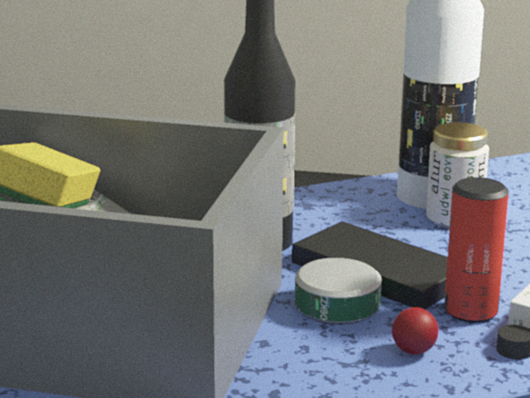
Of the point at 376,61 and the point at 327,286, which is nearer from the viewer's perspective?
the point at 327,286

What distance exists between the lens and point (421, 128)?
4.681ft

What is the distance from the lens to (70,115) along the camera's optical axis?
1.235 metres

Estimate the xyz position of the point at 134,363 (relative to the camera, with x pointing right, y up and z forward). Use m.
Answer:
(-0.109, -0.138, 1.029)

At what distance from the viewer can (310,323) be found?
1.184m

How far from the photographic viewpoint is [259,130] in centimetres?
119.4

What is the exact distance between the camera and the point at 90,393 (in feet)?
3.448

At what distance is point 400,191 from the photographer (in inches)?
58.30

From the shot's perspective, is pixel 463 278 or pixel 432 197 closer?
pixel 463 278

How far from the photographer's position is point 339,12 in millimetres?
3654

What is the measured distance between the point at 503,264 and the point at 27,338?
533 millimetres

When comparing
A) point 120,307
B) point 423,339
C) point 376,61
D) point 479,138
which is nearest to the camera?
point 120,307

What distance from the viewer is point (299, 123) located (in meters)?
3.805

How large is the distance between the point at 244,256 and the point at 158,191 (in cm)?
19.1

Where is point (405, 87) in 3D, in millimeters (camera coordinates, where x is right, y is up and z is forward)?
(164, 130, 1433)

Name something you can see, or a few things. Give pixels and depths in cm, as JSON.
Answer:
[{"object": "can", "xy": [338, 291], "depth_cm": 117.1}, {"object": "ball", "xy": [415, 331], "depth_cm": 110.6}]

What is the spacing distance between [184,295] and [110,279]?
63mm

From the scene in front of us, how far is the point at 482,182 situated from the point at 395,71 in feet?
8.389
